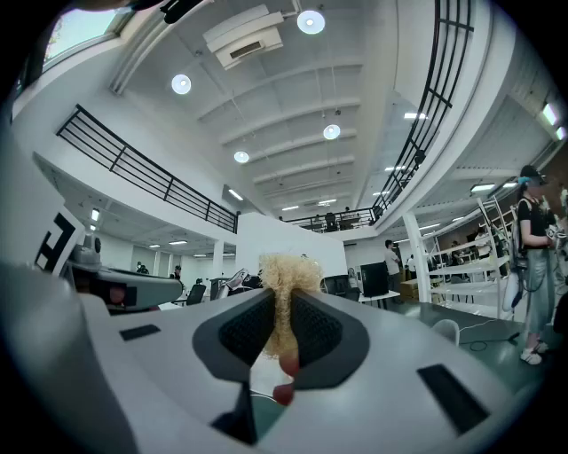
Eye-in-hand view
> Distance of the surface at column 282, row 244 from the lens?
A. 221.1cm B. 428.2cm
B. 428.2cm
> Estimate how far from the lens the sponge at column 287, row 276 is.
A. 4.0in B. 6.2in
A. 4.0in
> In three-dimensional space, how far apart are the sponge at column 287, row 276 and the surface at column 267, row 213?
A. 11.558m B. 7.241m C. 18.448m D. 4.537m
B. 7.241m
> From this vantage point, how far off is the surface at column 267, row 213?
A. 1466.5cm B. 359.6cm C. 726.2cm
C. 726.2cm
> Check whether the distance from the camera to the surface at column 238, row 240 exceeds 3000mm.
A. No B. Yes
B. Yes
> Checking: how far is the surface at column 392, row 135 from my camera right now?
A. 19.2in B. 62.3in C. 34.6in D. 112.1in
D. 112.1in
